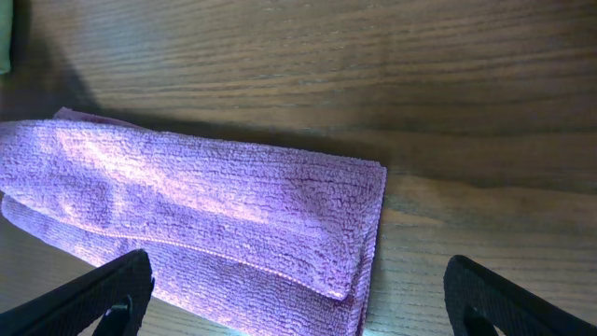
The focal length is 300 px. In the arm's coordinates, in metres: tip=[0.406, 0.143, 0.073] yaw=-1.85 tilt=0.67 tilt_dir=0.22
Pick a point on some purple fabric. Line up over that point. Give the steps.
Purple fabric: at (249, 216)
Going straight down, the gripper lands at: (335, 256)
Gap right in the picture ≈ -0.050 m
Gap up in the picture ≈ 0.018 m
Picture right, in the arm's axes = (cos(yaw), sin(yaw)) = (cos(-1.85), sin(-1.85)) = (-0.276, -0.961)
Picture up, in the arm's axes = (-sin(yaw), cos(yaw)) = (0.961, -0.276)
Move = gap right × picture right + gap up × picture up = -0.050 × (-0.276, -0.961) + 0.018 × (0.961, -0.276) = (0.031, 0.043) m
Goal = tip + move = (0.406, 0.143) + (0.031, 0.043) = (0.437, 0.186) m
Length of the move = √(0.031² + 0.043²) = 0.053 m
Lined up already (within 0.02 m)? 0.053 ≥ 0.02, so no
